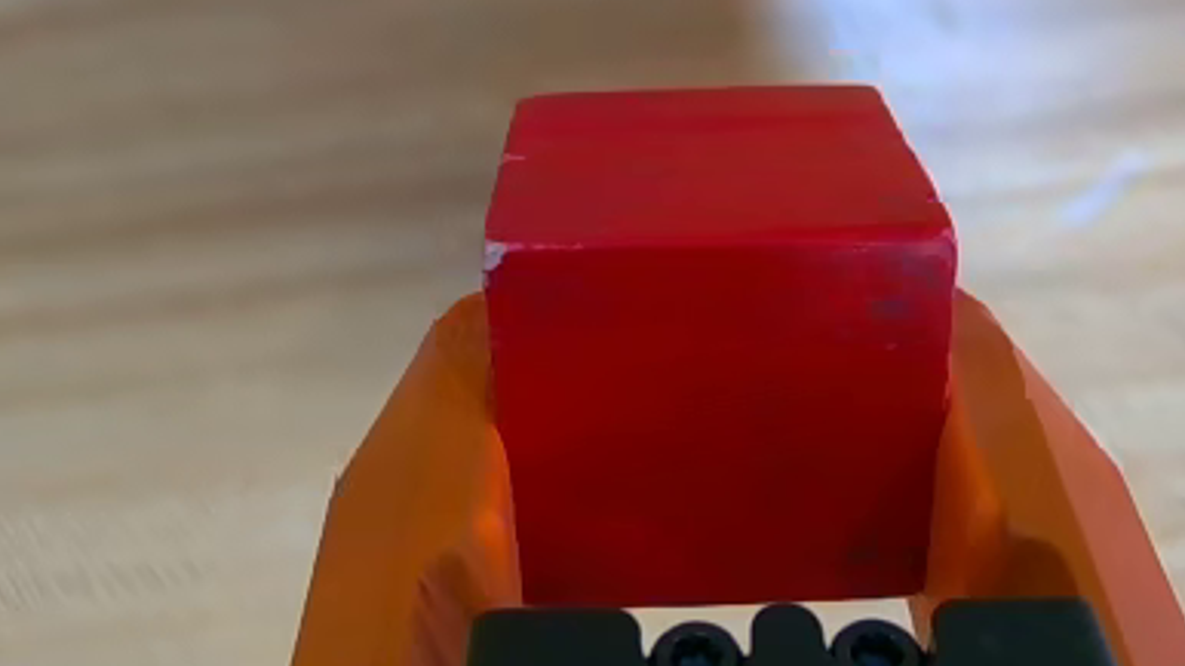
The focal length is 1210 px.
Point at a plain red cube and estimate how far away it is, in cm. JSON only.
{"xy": [716, 280], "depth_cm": 10.6}
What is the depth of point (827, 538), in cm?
11.9
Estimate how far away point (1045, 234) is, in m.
0.181
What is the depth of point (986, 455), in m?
0.107
